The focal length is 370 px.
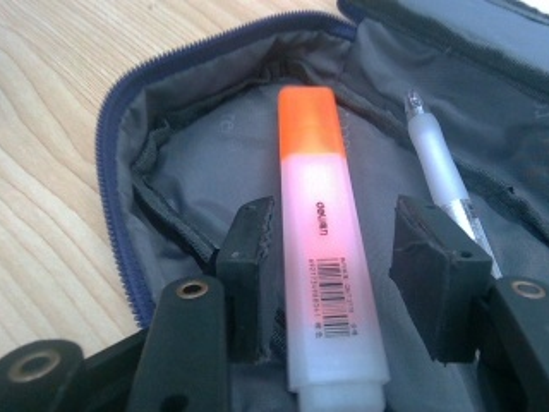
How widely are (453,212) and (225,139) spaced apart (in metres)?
0.092

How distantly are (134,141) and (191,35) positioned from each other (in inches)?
4.21

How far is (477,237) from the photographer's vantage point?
98 millimetres

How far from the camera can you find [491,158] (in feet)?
0.462

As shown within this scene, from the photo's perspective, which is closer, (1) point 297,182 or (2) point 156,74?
(1) point 297,182

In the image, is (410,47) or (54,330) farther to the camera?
(410,47)

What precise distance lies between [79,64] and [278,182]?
135 millimetres

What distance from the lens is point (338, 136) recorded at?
0.138m

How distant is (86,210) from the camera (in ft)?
0.511

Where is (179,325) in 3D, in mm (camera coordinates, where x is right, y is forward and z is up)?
(-15, 62, -19)

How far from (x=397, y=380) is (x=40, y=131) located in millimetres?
183

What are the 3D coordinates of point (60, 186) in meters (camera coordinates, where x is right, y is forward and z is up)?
(-0.089, 0.163, 0.008)

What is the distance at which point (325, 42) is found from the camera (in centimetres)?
16.9

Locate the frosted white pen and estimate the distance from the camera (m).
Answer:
(438, 169), 0.128 m

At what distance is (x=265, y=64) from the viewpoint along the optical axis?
0.542 feet

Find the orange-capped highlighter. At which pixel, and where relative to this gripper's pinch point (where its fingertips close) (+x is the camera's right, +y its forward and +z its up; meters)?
[326,248], offset (-0.004, -0.016, -0.002)

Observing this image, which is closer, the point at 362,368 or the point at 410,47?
the point at 362,368

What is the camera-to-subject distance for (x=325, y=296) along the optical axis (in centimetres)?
9.7

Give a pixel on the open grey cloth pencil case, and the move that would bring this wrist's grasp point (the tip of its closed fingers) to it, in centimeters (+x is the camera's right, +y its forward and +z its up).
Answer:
[198, 163], offset (-4.7, 3.6, 2.5)

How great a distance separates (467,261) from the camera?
67 millimetres
